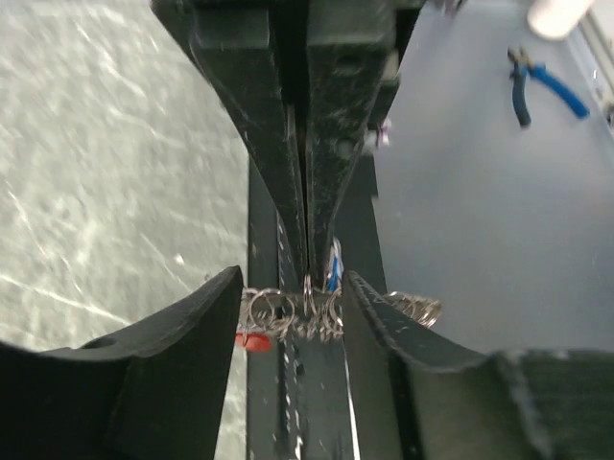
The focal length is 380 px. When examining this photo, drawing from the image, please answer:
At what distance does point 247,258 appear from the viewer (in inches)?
16.37

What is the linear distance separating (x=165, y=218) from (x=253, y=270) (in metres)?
0.118

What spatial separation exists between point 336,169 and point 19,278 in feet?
1.307

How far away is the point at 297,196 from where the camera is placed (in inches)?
5.64

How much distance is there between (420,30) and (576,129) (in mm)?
282

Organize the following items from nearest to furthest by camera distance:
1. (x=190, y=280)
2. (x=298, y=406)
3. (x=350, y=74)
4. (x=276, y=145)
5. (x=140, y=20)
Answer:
(x=350, y=74)
(x=276, y=145)
(x=298, y=406)
(x=190, y=280)
(x=140, y=20)

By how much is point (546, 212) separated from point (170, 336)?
0.528 m

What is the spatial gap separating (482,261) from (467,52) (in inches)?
14.12

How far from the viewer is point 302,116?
122 millimetres

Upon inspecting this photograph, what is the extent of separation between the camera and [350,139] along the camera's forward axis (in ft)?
0.403

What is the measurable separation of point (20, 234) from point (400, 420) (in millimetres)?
468

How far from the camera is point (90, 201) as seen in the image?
1.387 ft

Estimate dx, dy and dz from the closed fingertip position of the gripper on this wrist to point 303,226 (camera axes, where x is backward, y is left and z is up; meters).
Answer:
(-0.005, -0.005, 0.020)

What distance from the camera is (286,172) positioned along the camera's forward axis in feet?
0.441

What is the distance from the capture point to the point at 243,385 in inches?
14.25

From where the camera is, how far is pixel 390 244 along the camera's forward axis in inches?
17.17

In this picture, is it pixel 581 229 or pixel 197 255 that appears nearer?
pixel 197 255

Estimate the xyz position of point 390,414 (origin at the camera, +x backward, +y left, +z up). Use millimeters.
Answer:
(-65, -15, -32)

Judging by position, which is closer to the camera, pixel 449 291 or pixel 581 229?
pixel 449 291

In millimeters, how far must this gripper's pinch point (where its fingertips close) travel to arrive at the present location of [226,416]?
262

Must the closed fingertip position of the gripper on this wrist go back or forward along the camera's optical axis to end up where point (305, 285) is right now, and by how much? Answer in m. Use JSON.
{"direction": "forward", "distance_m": 0.023}

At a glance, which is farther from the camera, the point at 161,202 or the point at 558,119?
the point at 558,119

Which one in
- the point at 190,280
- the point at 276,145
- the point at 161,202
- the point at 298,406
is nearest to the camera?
the point at 276,145

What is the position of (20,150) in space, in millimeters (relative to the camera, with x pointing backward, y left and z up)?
(-440, 338, 97)

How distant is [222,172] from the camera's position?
0.457m

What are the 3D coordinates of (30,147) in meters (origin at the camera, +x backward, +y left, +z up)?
(-0.443, 0.329, 0.102)

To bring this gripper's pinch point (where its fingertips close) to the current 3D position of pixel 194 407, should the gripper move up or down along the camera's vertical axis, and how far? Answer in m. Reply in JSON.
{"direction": "down", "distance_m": 0.025}
